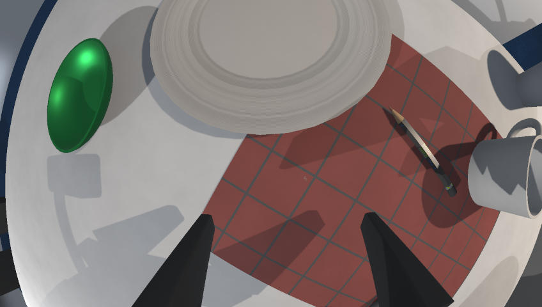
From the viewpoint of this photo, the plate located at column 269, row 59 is 0.16 meters away.
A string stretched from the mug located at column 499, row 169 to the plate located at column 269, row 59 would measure 0.23 meters.
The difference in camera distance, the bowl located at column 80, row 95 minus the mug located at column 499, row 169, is 0.07 meters.
